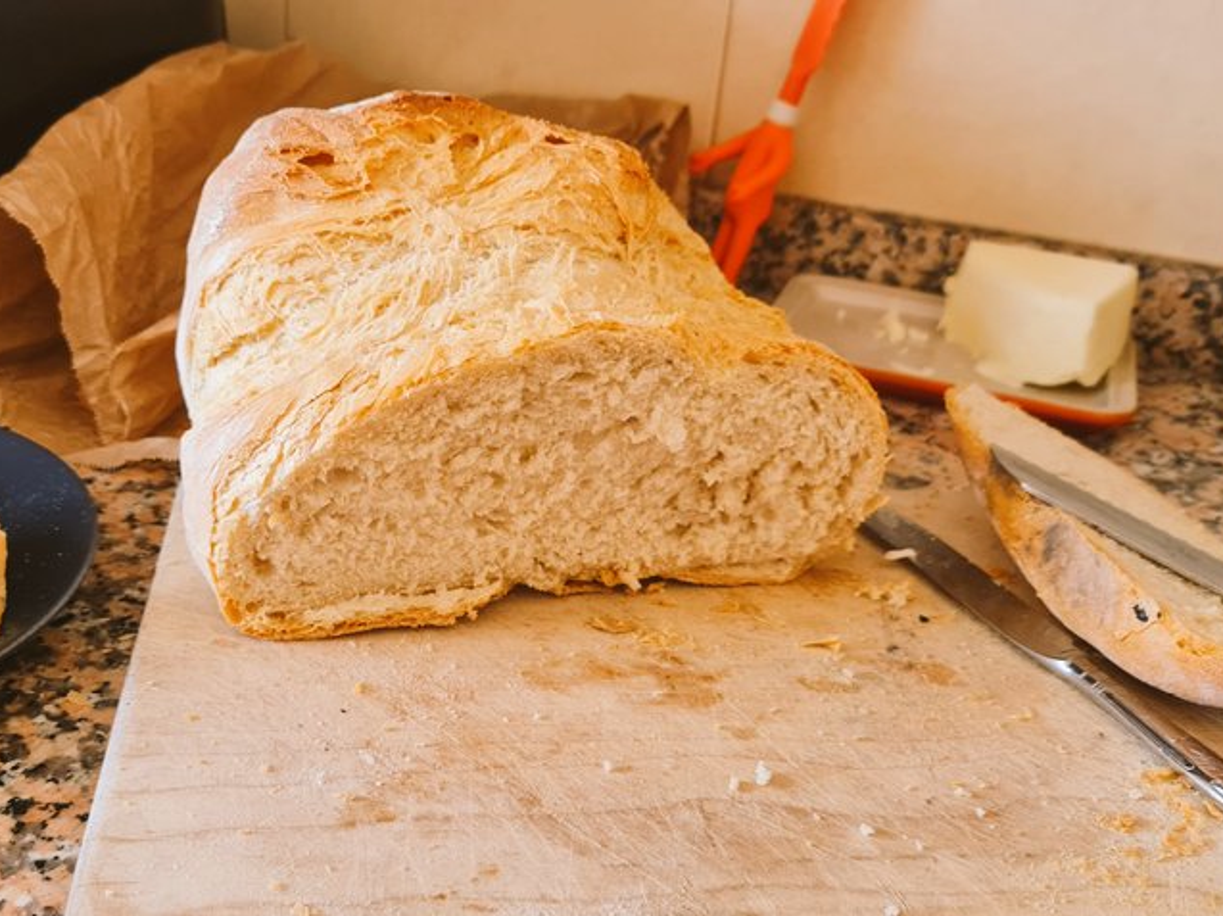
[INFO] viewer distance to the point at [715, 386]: 376 mm
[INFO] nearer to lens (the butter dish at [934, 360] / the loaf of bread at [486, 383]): The loaf of bread
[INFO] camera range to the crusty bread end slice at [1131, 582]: 358 mm
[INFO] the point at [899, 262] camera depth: 557 mm
